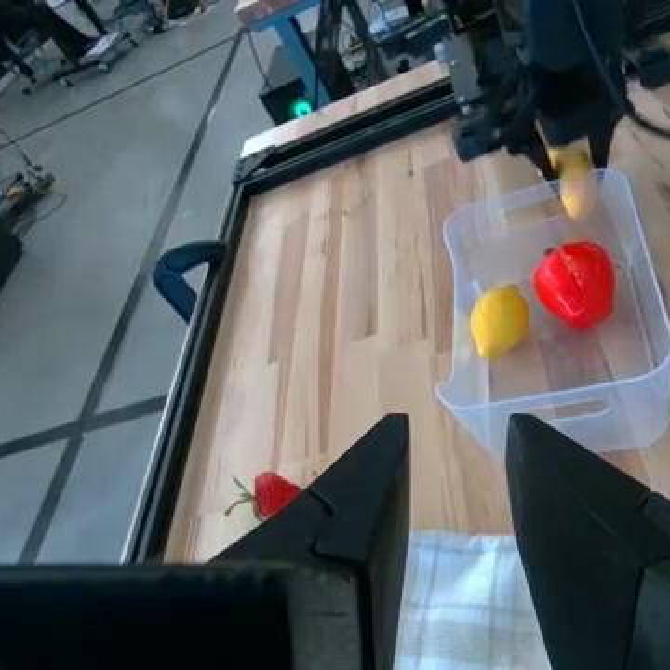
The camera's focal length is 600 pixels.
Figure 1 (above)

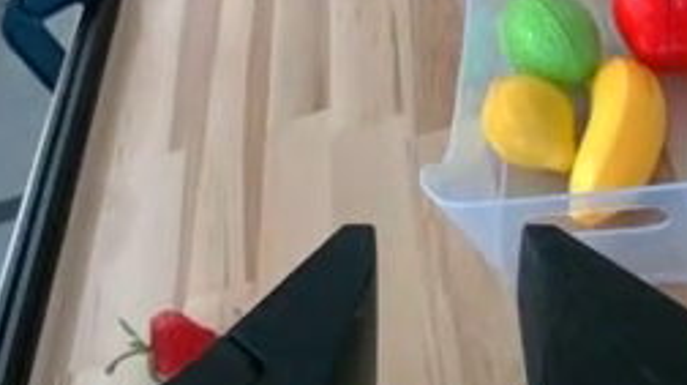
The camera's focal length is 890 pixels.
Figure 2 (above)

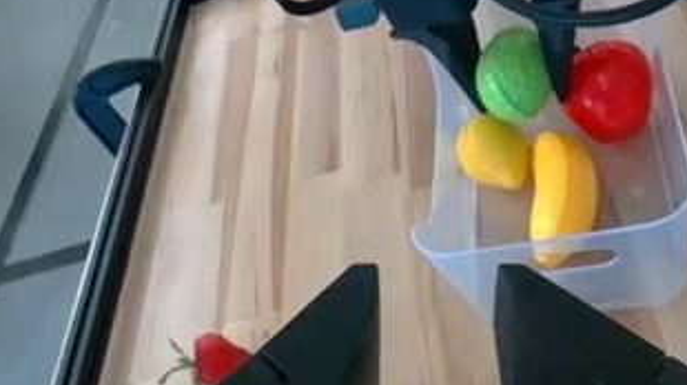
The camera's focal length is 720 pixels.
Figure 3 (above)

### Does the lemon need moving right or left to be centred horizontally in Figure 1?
left

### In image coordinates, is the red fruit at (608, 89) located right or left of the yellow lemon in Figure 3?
right

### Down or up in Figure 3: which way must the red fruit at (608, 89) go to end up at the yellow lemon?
down

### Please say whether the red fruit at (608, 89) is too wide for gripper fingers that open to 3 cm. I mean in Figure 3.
yes

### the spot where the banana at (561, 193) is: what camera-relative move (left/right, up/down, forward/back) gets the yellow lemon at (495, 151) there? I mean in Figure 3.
3.4 cm right, 2.6 cm down, 3.1 cm back

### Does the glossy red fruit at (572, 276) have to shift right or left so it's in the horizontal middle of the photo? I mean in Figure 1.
left

